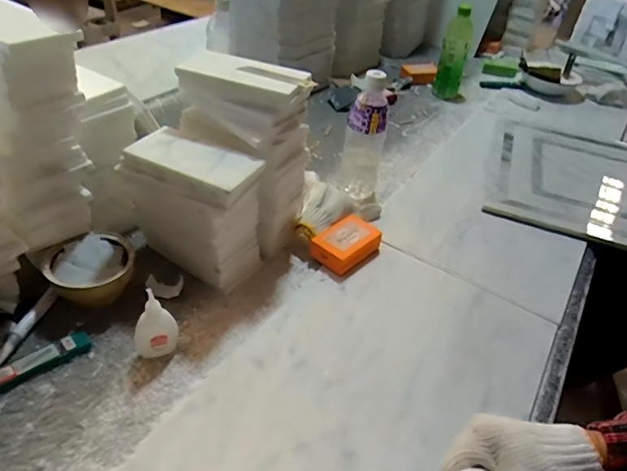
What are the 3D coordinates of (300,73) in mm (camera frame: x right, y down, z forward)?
(-16, -200, 600)

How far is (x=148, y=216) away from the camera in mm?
626

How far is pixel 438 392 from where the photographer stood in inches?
20.67

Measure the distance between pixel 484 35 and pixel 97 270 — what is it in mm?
1759

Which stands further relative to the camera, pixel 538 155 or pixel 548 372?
pixel 538 155

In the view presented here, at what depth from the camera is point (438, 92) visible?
134.3 cm

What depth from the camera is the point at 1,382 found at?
0.496 metres

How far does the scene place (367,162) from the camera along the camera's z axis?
0.840m

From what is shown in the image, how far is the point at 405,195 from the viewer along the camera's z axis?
844 mm

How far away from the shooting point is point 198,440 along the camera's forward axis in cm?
45.9

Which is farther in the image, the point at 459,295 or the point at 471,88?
the point at 471,88

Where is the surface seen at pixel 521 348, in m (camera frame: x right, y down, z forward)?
(0.254, 0.138, 0.592)

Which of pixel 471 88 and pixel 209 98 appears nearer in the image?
pixel 209 98

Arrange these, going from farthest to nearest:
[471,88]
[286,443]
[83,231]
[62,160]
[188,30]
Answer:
[471,88], [188,30], [83,231], [62,160], [286,443]

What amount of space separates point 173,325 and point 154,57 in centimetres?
90.4

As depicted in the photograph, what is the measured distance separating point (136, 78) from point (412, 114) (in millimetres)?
699

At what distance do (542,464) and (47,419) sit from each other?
0.446 m

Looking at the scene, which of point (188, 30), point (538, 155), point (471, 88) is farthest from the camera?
point (471, 88)

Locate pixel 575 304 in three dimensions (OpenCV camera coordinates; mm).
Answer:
(364, 97, 676)

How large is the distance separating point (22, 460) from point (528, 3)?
1.928 meters

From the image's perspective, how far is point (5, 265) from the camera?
1.761 ft

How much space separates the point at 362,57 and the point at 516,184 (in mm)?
730

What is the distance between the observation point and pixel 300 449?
469 mm
